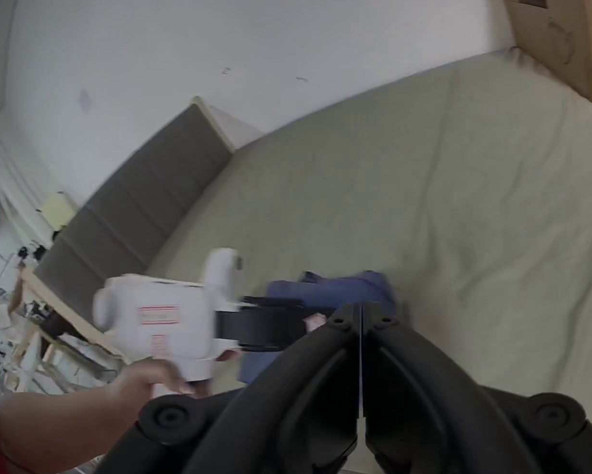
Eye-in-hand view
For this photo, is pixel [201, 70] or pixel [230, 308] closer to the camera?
Pixel [230, 308].
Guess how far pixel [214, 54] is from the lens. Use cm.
111.8 cm.
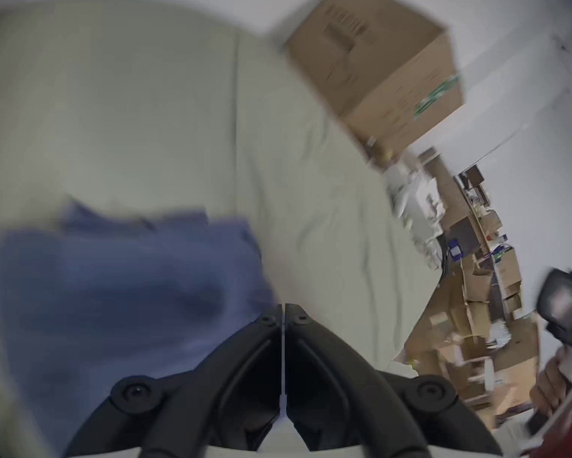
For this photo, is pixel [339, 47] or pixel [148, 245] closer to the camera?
Pixel [148, 245].
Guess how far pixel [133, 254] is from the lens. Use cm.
13.8 cm.
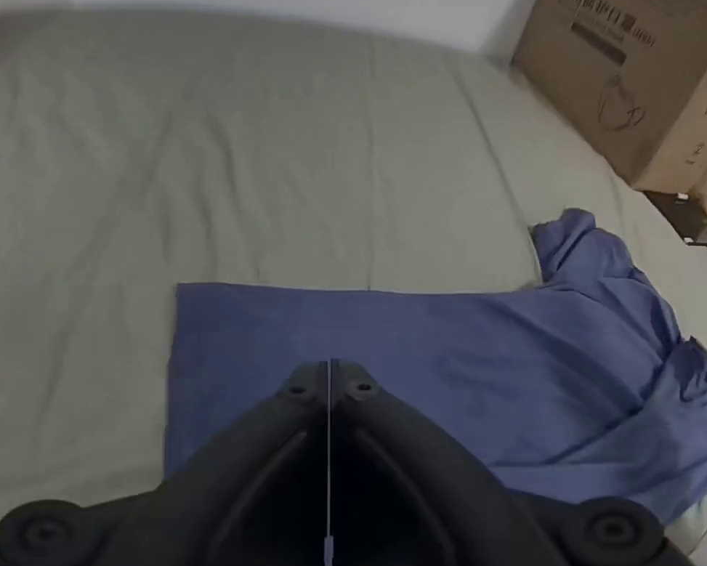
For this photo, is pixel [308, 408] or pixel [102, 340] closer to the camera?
Pixel [308, 408].
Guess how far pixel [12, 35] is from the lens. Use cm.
56.0 cm.
